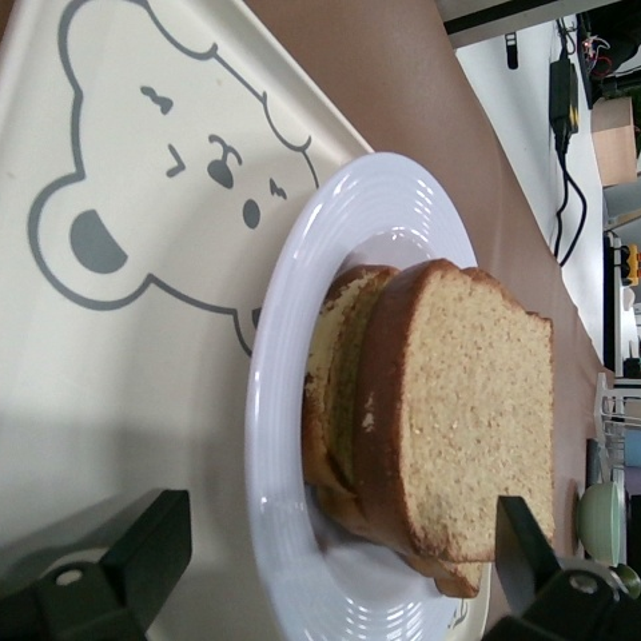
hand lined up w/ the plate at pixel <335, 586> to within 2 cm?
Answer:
no
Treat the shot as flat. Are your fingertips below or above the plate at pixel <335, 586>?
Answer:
above
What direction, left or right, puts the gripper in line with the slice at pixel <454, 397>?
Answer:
right
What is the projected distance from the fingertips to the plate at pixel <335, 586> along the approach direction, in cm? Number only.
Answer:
1.3
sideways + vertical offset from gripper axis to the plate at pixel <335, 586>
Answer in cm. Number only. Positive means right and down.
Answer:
(-0.4, 3.0)
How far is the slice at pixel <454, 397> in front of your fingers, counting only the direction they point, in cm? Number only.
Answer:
2.4
